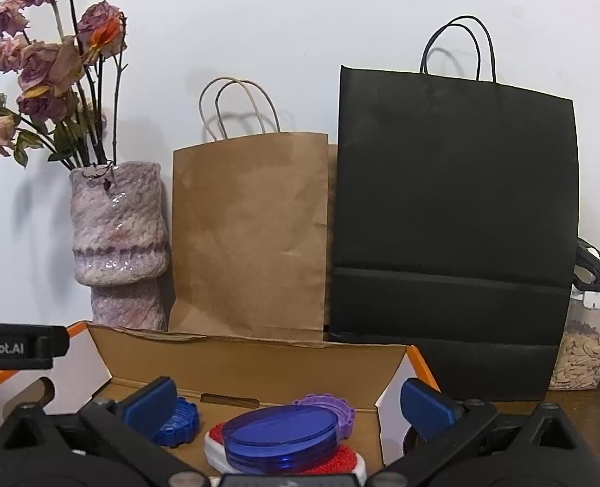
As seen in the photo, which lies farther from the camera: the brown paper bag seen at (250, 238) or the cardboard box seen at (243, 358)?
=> The brown paper bag.
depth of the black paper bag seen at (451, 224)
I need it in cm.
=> Around 29.8 centimetres.
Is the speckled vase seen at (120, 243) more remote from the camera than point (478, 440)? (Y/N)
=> Y.
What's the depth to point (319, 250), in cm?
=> Around 36.6 centimetres.
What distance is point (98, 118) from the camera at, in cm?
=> Around 32.6 centimetres.
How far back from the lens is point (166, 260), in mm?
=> Around 428 millimetres.
